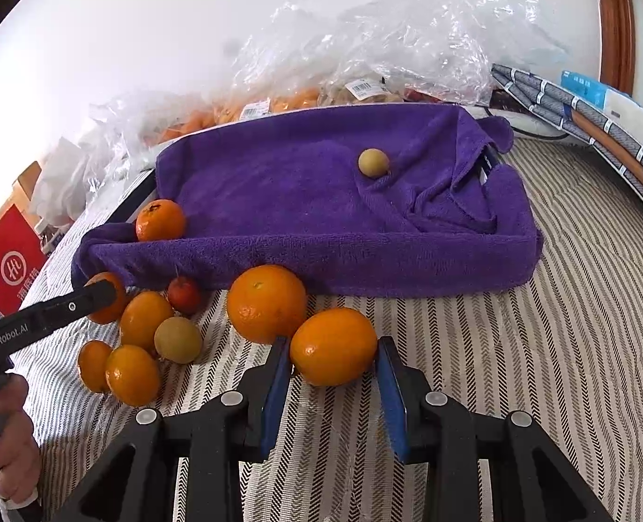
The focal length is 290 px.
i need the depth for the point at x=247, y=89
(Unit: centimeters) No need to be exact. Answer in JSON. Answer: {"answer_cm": 39}
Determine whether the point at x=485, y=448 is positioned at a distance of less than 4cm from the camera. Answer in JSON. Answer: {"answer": false}
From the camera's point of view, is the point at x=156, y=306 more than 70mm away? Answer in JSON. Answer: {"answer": true}
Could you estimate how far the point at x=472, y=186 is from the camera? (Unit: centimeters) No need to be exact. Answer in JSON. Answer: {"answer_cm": 18}
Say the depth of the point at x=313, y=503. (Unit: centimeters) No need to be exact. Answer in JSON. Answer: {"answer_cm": 8}
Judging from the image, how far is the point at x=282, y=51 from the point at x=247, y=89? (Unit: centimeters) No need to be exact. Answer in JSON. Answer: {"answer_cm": 8}
